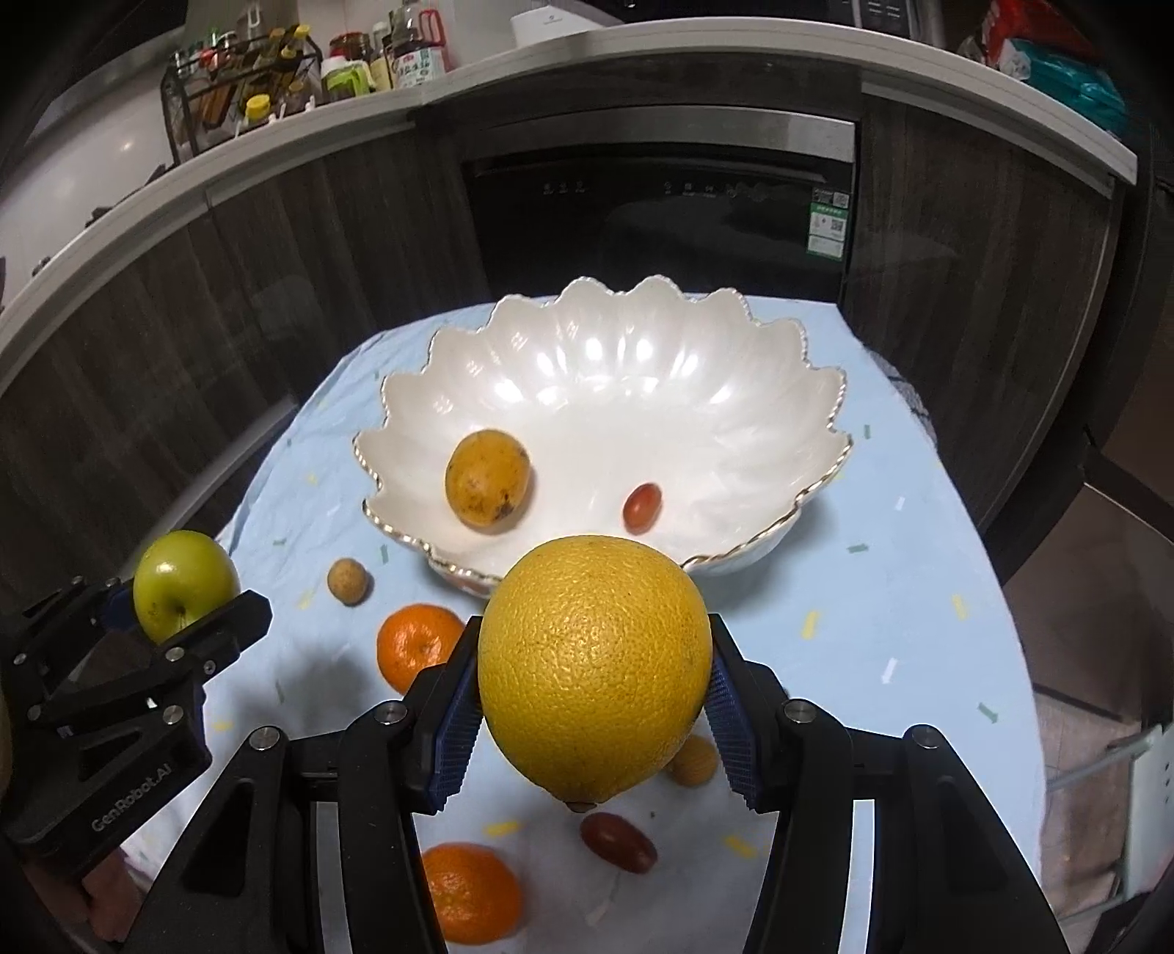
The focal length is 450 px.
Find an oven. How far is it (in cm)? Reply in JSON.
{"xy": [661, 213], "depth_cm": 49.2}
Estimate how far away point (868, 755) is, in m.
0.060
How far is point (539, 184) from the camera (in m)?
0.536
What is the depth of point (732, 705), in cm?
7.8
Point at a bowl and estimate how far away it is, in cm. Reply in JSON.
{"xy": [624, 368], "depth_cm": 33.8}
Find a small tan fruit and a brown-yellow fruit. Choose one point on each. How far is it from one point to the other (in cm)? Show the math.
Small tan fruit: at (349, 580), depth ≈ 23.0 cm
Brown-yellow fruit: at (489, 478), depth ≈ 23.7 cm
Offset across the image ≈ 10.2 cm
Depth offset = 23.7 - 23.0 = 0.7 cm
Distance = √(offset across the image² + depth offset²) = √(10.2² + 0.7²) = 10.2 cm
